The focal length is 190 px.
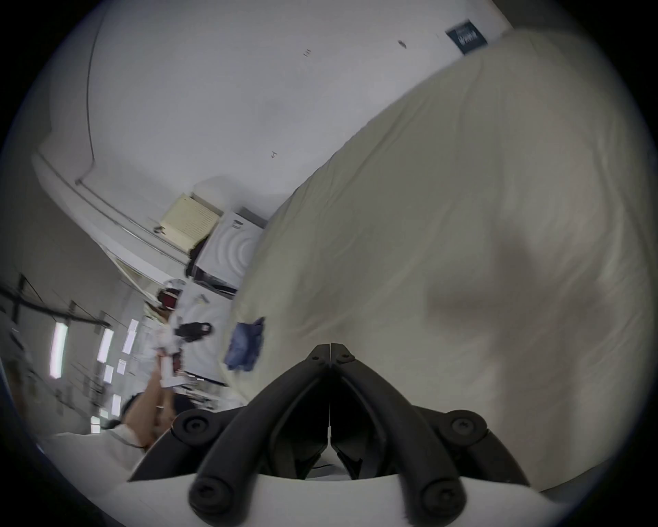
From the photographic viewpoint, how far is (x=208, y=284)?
1210mm

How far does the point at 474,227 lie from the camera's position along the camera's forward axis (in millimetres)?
195

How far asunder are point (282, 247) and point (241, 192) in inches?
38.91

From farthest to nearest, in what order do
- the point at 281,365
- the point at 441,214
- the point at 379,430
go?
the point at 281,365 > the point at 441,214 > the point at 379,430

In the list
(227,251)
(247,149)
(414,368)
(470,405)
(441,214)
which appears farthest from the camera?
(227,251)

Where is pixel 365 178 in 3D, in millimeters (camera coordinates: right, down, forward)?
(96, -225, 474)

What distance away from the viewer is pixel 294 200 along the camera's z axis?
108.1 centimetres

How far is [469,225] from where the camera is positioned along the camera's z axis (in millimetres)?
202

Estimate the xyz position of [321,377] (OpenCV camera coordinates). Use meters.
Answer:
(-0.003, 0.052, 0.079)

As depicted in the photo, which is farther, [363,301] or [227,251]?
[227,251]

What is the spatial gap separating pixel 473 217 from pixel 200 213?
1888 millimetres

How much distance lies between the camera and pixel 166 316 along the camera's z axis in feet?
3.10

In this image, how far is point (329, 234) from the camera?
49.6cm

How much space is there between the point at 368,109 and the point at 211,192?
142.5 centimetres

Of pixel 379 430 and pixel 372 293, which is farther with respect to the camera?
pixel 372 293

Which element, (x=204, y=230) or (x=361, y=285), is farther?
(x=204, y=230)

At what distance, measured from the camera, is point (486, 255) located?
172 mm

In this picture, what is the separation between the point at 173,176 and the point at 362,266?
6.443 ft

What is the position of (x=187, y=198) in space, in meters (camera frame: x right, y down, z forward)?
(-1.292, -0.593, 1.407)

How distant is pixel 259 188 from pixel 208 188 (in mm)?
532

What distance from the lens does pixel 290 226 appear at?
834mm

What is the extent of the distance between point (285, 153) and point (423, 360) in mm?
1278

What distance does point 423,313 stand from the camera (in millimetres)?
211
